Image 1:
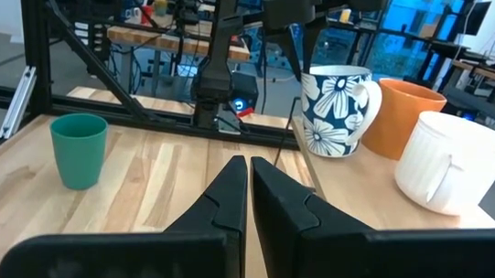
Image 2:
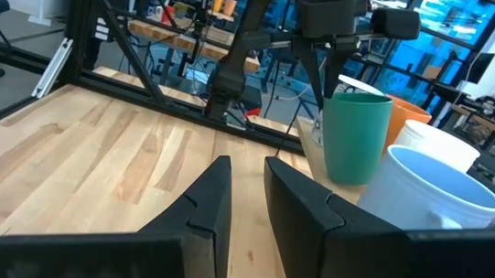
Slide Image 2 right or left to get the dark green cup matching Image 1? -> left
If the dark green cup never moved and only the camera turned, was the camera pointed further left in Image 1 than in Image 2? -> no
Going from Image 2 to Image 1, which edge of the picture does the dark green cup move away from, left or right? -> right
